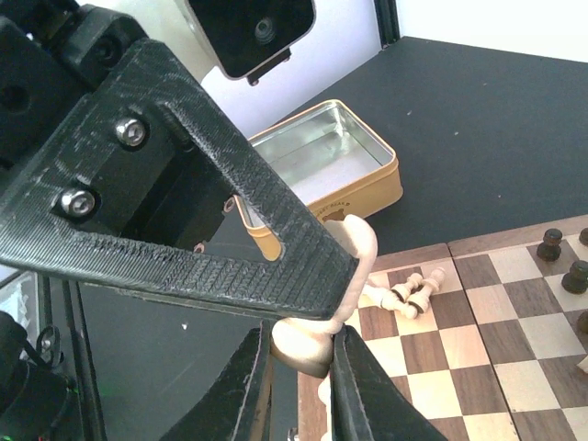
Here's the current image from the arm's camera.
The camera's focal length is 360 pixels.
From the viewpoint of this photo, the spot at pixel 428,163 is 43.6 cm away.
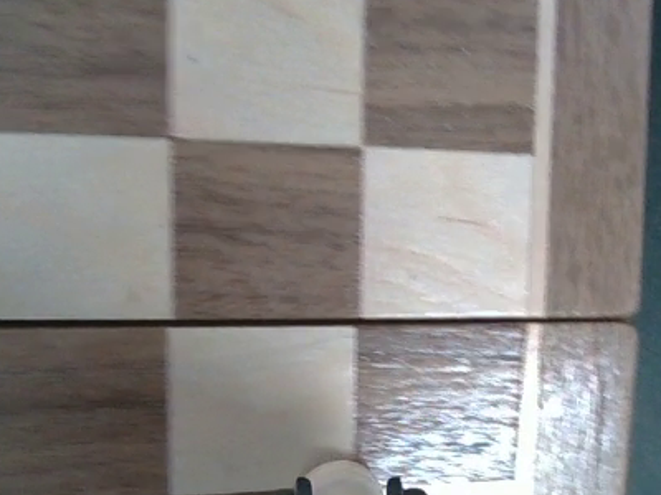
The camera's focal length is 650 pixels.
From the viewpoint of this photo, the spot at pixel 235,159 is 10.4 cm away.
